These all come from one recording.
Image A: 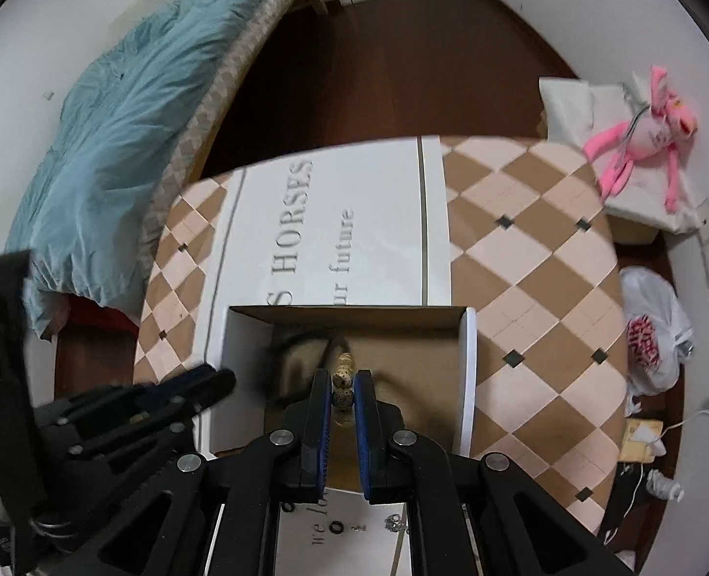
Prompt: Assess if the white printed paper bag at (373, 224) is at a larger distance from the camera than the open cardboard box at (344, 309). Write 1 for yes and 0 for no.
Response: 1

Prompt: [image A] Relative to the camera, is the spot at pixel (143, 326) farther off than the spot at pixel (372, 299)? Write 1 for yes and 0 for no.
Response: 1

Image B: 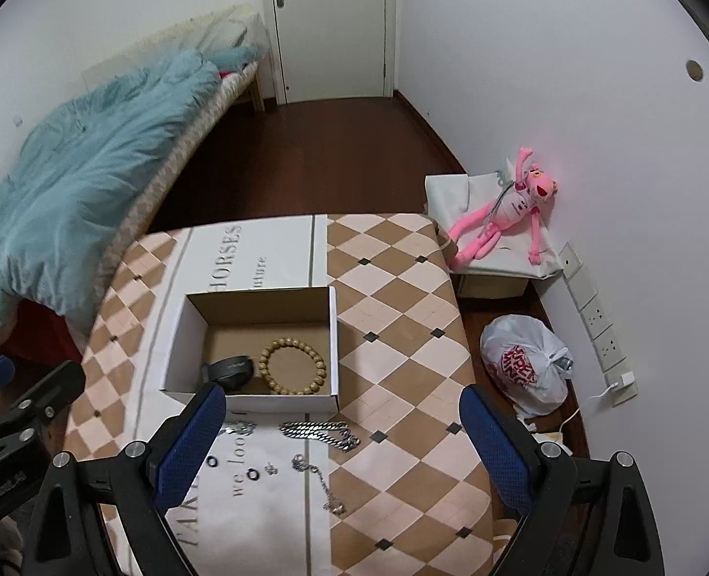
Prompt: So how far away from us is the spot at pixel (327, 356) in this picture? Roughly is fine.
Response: about 341mm

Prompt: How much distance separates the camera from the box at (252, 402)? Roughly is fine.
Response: about 261mm

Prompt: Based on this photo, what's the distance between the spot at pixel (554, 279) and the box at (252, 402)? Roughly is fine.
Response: about 851mm

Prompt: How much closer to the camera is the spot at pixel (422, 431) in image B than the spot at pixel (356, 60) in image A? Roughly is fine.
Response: 797mm

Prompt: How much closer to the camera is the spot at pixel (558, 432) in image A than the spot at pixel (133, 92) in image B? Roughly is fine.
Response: 926mm

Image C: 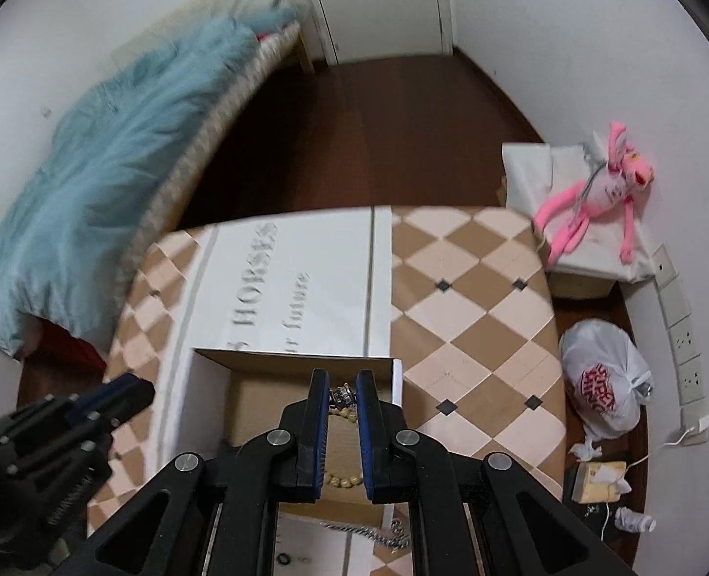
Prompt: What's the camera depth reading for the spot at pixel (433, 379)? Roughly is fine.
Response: about 254mm

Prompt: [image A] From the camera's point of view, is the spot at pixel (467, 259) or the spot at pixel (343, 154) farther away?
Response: the spot at pixel (343, 154)

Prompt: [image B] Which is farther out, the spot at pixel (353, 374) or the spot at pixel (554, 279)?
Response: the spot at pixel (554, 279)

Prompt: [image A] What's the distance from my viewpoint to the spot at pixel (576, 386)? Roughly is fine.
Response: about 186mm

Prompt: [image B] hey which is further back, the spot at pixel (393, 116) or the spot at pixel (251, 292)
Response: the spot at pixel (393, 116)

